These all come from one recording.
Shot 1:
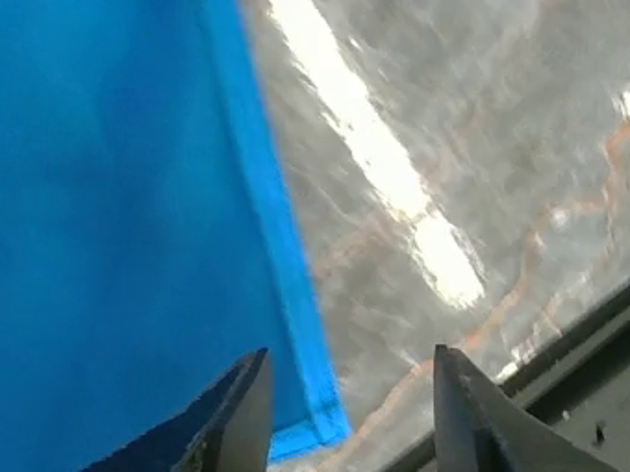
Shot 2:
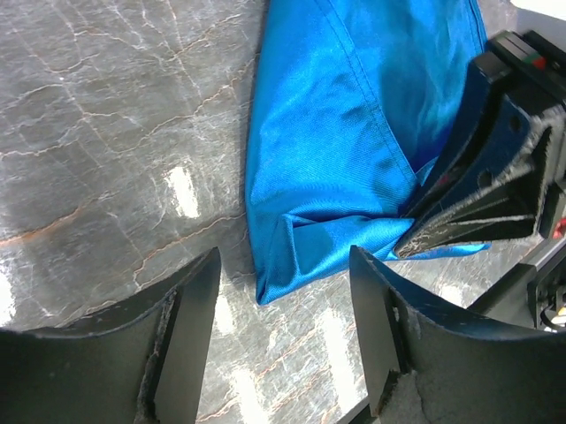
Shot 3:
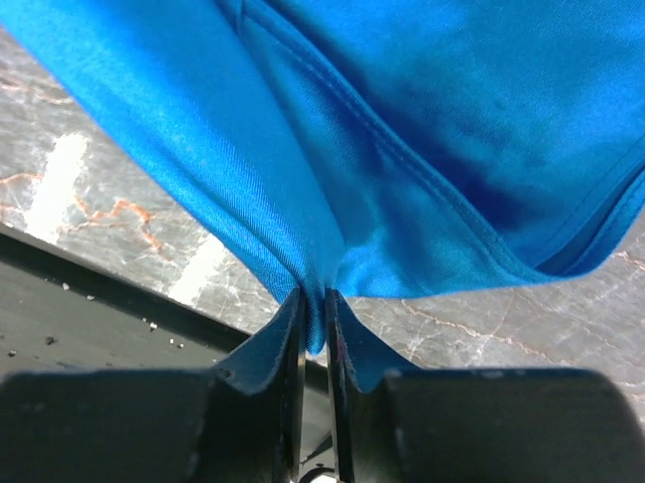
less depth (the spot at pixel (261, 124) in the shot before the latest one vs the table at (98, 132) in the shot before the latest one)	the table at (98, 132) in the shot before the latest one
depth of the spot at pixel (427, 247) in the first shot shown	7 inches
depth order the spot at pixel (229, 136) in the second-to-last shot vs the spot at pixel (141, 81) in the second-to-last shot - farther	the spot at pixel (229, 136) in the second-to-last shot
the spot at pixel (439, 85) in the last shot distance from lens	5 inches
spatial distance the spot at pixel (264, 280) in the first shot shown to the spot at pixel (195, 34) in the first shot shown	2 inches
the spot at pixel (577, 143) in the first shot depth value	8 inches
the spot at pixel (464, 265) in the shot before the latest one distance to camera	12 inches
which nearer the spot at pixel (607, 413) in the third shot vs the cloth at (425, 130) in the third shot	the spot at pixel (607, 413) in the third shot
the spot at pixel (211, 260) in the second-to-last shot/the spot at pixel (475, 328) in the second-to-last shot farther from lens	the spot at pixel (211, 260) in the second-to-last shot
